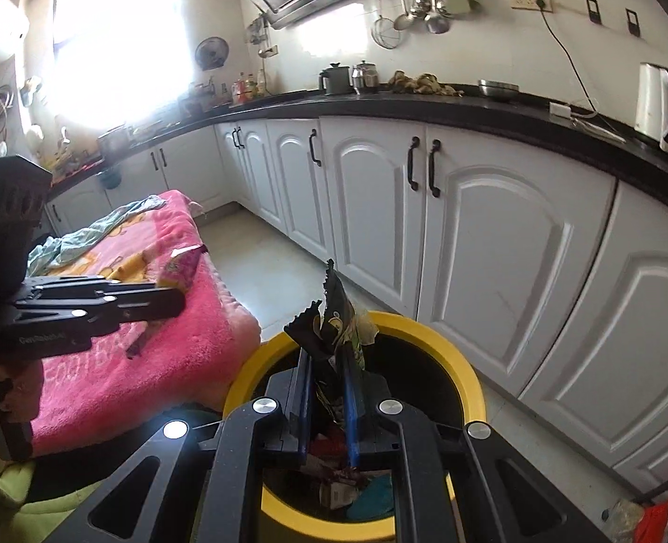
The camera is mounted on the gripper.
estimated 3D distance, the crumpled black wrapper @ 329,323 to point 171,328 = 28 cm
estimated 3D distance, point 416,456 to point 371,187 = 76 cm
estimated 3D distance, point 276,221 to point 197,116 = 124 cm
